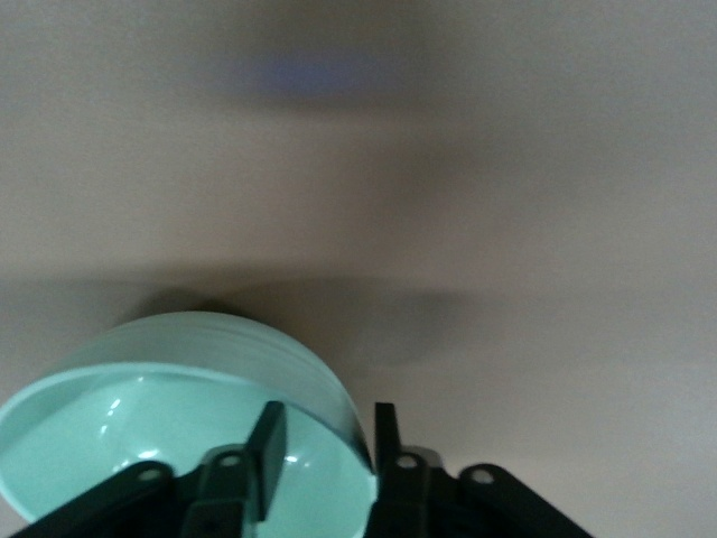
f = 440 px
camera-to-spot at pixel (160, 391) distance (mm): 192
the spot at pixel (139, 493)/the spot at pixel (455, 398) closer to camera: spot at pixel (139, 493)
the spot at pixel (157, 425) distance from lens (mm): 195
